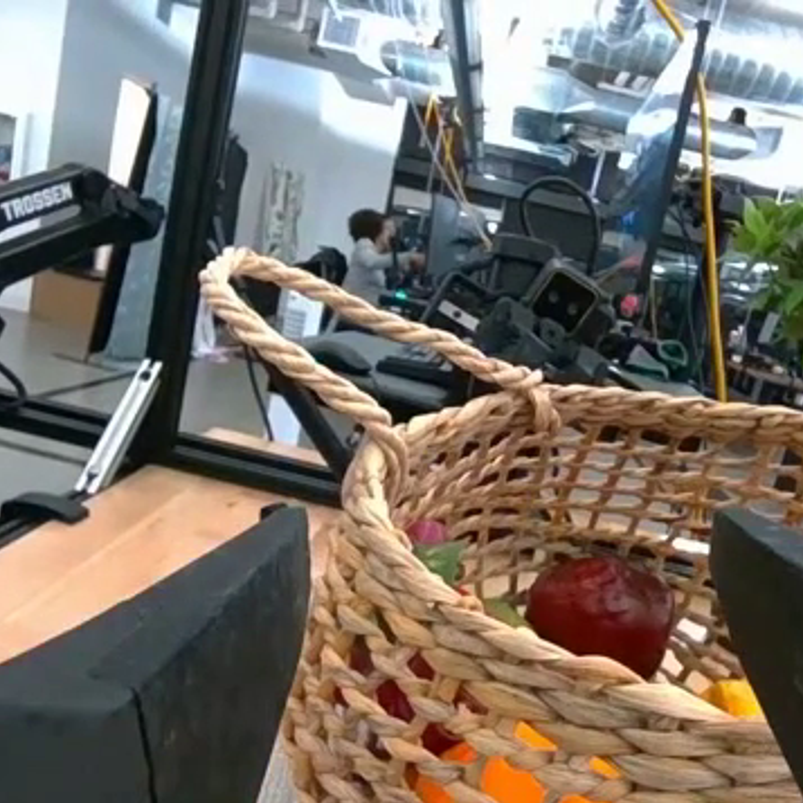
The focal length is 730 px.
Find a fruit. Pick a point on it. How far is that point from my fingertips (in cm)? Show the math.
Where the fingertips would meet: pixel (526, 533), depth ≈ 10.9 cm
Fruit: pixel (601, 603), depth ≈ 42.2 cm
Ahead = object depth - fingertip depth = 42.2 - 10.9 = 31.3 cm
Right of the fingertips ≈ 7.4 cm
Down from the fingertips ≈ 9.4 cm
Distance = sqrt(ahead^2 + right^2 + down^2) = sqrt(31.3^2 + 7.4^2 + 9.4^2) = 33.5 cm
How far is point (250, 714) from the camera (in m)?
0.081
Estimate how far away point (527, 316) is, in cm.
54.8
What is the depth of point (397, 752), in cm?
21.3
